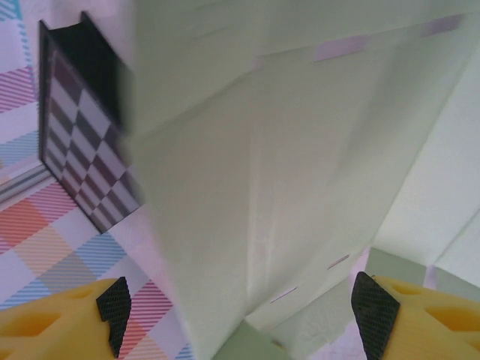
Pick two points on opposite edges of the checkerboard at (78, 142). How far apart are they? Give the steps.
Real size ≈ 16.6 cm
Edge pixels: (47, 100), (131, 212)
Size in the image = sqrt((131 - 47)^2 + (212 - 100)^2) = 140 px
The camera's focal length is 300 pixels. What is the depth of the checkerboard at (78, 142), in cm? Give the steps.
Depth = focal length * real size / size in the image = 300 * 16.6 / 140 = 35.6 cm
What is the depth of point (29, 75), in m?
0.478
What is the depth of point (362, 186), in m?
0.162
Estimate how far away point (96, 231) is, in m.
0.732
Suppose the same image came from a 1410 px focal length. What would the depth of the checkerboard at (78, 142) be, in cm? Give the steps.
Depth = focal length * real size / size in the image = 1410 * 16.6 / 140 = 167.2 cm
